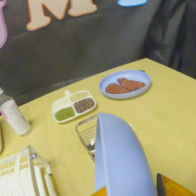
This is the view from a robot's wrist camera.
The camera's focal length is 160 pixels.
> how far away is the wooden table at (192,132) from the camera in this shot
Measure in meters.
0.360 metres
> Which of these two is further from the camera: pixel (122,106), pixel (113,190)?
pixel (122,106)
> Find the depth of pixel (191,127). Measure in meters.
0.375 metres
